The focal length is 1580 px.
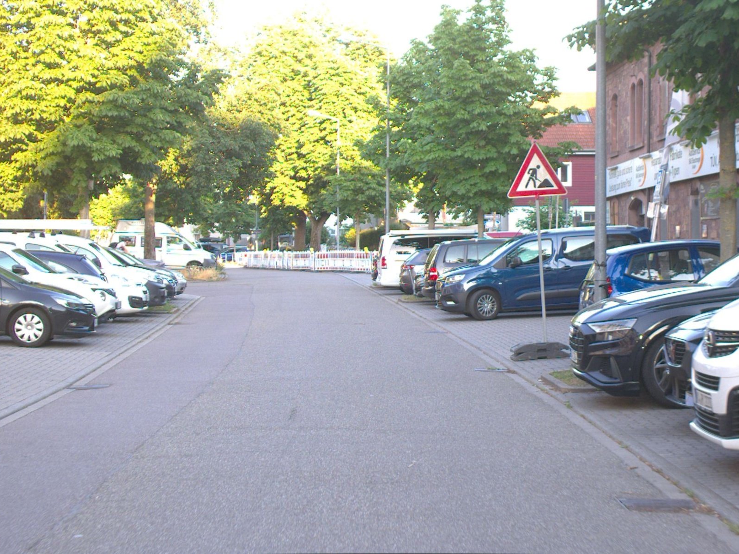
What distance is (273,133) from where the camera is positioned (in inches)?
2595

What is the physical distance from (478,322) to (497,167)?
1229 cm

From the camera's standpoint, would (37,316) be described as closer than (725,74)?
No

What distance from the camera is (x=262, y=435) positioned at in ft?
42.4

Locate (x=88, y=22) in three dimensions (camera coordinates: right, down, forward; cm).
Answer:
(-681, -612, 3842)

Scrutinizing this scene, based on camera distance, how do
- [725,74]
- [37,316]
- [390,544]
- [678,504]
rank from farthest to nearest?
[37,316]
[725,74]
[678,504]
[390,544]

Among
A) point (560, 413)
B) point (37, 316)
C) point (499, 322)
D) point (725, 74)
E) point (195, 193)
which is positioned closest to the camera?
point (560, 413)

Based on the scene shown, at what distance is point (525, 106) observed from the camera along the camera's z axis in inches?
1617

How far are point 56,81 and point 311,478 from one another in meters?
26.3

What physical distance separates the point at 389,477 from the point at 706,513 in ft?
7.20

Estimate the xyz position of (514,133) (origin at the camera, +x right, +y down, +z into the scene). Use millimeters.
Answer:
(3952, -3891, 42986)

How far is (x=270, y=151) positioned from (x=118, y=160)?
30.6m

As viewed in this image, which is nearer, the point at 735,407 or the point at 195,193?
the point at 735,407

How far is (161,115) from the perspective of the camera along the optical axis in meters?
36.7

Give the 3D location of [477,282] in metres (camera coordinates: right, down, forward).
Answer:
(2.22, 0.11, 32.38)

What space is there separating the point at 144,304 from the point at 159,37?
791 centimetres

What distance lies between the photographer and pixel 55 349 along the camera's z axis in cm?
2340

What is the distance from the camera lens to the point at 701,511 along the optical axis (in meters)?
9.57

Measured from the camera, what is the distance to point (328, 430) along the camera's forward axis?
13239 mm

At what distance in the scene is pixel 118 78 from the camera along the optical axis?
3607cm

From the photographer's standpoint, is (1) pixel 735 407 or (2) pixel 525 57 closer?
(1) pixel 735 407

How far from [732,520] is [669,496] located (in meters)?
0.89

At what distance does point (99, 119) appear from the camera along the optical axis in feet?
120
